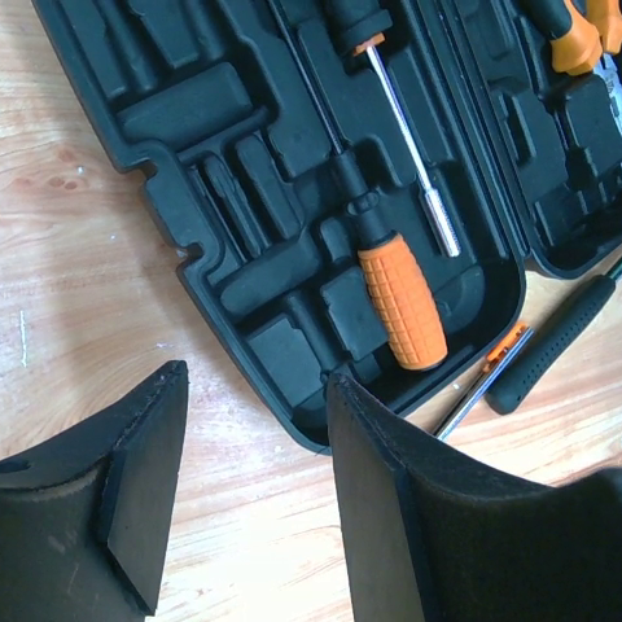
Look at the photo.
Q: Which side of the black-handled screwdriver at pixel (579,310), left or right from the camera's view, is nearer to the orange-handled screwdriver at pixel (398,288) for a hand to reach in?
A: left
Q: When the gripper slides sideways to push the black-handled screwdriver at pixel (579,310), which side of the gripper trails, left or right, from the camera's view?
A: left
